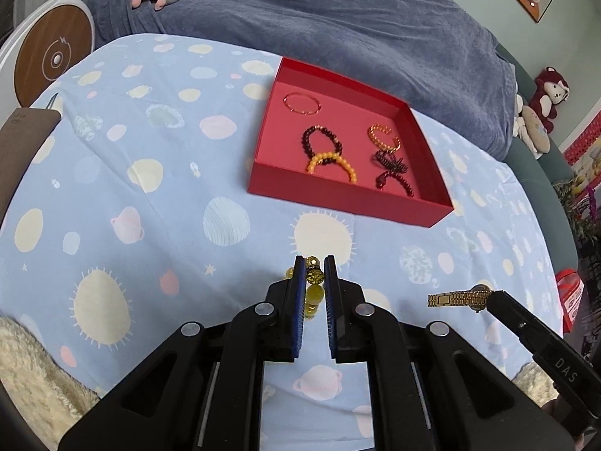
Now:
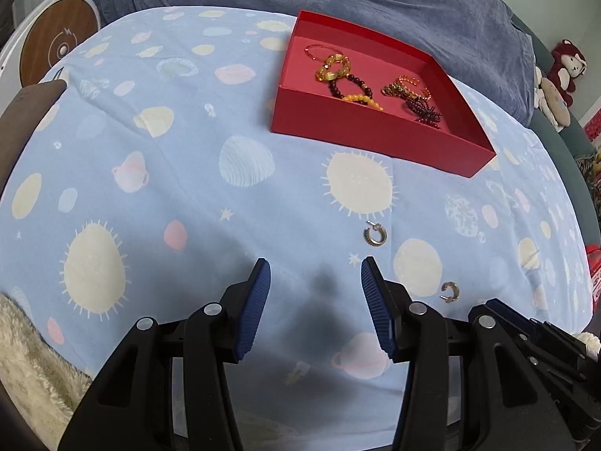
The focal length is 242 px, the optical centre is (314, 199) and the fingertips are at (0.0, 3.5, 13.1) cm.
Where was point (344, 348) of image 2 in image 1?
[303, 375]
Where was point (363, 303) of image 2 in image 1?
[321, 334]
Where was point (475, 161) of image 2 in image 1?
[435, 214]
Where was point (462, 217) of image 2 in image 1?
[416, 267]
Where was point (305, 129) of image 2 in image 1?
[278, 192]
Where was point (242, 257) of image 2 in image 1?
[224, 305]
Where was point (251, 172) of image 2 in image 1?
[230, 233]
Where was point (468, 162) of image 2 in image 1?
[428, 216]
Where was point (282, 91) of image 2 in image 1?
[258, 165]
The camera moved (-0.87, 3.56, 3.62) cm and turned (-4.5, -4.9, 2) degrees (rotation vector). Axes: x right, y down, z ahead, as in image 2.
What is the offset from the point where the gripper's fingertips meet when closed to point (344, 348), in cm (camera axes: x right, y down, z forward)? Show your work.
Same point in image 1: (303, 375)
Lens distortion: too large to triangulate
Depth by eye ~ 13.1 cm
Right of the camera ~ 1.9 cm
Down from the camera ~ 9.3 cm
From the fingertips = (right, down, depth) - fingertips = (1.9, 9.3, 13.1) - (0.0, 3.5, 13.1) = (1.9, 5.8, 0.0) cm
Between the fingers? no
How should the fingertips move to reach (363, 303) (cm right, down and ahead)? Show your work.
Same point in image 1: (321, 334)
Lens distortion: too large to triangulate
Depth by eye ~ 14.9 cm
Right of the camera ~ 3.3 cm
Down from the camera ~ 7.0 cm
From the fingertips = (right, down, depth) - fingertips = (3.3, 7.0, 14.9) - (0.0, 3.5, 13.1) = (3.3, 3.5, 1.8) cm
Between the fingers? no
